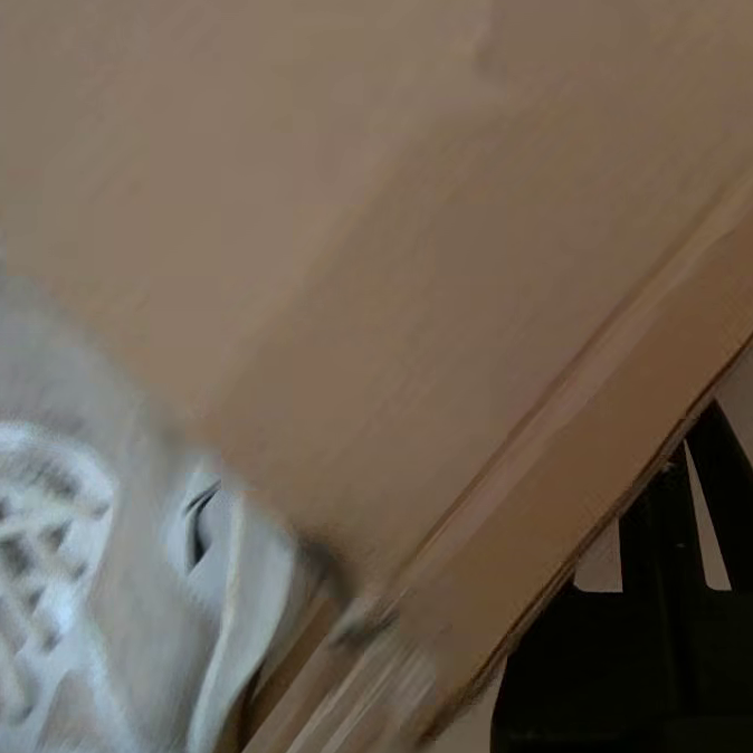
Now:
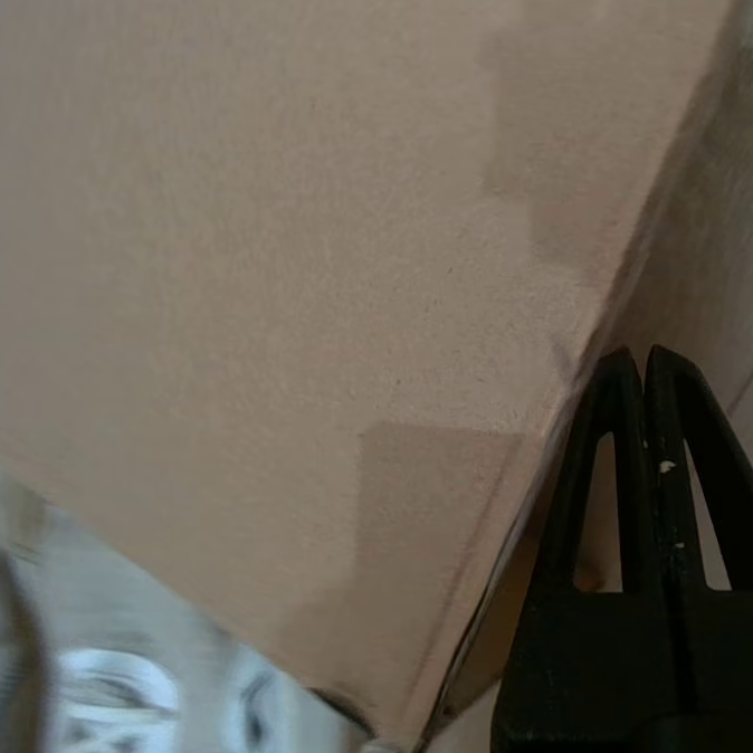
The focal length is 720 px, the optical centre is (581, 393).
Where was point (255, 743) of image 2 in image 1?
[198, 556]
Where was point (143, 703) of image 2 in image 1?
[75, 493]
